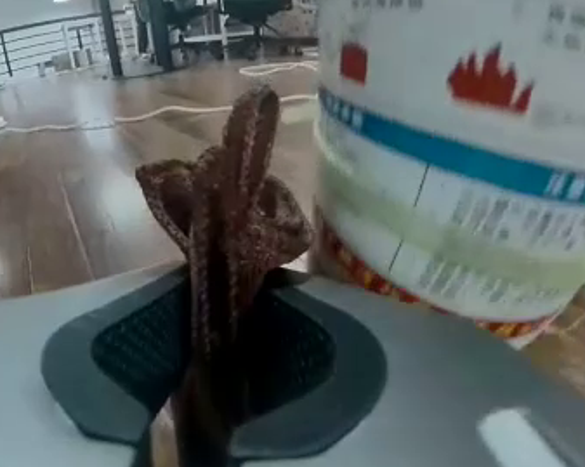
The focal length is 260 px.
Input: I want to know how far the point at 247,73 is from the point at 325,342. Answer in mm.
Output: 1174 millimeters
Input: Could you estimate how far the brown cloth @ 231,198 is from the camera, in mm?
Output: 77 millimeters
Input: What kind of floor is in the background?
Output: A brown wooden floor
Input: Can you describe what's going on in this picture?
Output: A gripper with dark pads is holding a folded piece of brown, textured material that looks like cloth. Beside it is a large white container with red pictures, a blue band and printed text. Behind them, a wooden floor with pale cables leads to chairs and a railing.
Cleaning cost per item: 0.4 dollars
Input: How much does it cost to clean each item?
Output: Cleaning costs 0.4 dollars per item.
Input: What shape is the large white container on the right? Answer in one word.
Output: Cylindrical
